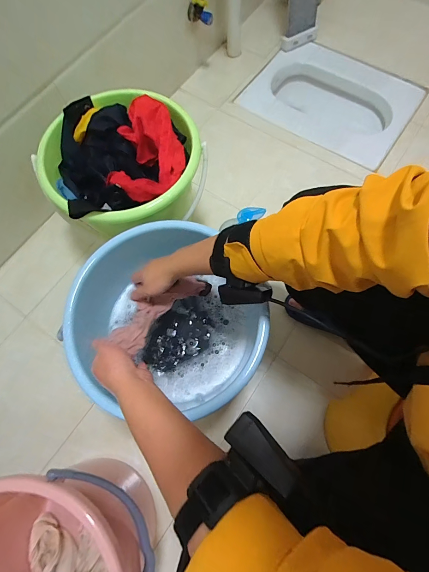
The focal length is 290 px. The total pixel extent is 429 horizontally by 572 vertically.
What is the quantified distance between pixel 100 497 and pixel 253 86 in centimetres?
121.2

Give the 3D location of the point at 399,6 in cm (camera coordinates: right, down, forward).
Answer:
(66.4, -100.3, 104.5)

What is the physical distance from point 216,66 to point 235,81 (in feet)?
0.273

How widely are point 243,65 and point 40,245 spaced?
36.64 inches

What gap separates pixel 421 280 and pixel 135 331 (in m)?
0.374

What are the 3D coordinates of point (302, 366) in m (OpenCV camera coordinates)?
(0.222, 0.202, 0.731)

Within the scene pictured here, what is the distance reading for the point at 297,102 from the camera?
3.505 ft

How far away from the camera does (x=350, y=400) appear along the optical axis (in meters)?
0.646

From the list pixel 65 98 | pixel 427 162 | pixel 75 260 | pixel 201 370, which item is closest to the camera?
pixel 201 370

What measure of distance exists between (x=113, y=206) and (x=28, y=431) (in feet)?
1.872

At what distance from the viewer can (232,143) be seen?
0.949m

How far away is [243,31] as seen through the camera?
1019mm

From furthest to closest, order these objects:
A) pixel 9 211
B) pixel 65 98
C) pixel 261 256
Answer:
pixel 9 211
pixel 65 98
pixel 261 256

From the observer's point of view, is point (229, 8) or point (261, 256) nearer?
point (261, 256)

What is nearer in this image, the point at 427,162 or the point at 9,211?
the point at 9,211

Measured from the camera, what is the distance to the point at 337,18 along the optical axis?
109.4cm

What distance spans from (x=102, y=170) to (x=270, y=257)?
49.9 centimetres

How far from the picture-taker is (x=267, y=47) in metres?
1.046

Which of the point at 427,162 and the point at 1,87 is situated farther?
the point at 427,162

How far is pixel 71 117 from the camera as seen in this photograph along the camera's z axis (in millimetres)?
606

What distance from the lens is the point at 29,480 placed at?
393mm

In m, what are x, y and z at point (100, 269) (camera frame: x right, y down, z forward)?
(-0.251, -0.037, 0.644)

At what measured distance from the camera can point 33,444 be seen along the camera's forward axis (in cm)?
67.7
